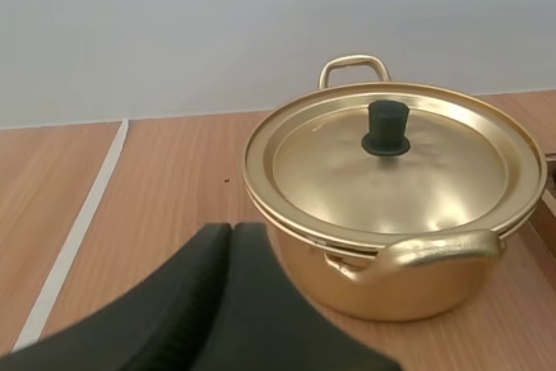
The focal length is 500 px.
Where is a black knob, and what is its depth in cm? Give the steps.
Location: (385, 139)
Opposite edges: (386, 100), (386, 156)
Span in pixels = 156 - 100 = 56 px
Actual span ≈ 3.2 cm
Distance from the camera = focal length × actual span / span in pixels = 500 × 3.2 / 56 = 28.6 cm
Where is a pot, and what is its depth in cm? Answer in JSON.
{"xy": [394, 186], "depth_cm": 26.3}
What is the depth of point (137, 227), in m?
0.359
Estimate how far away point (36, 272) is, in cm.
32.3
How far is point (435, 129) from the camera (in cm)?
31.0
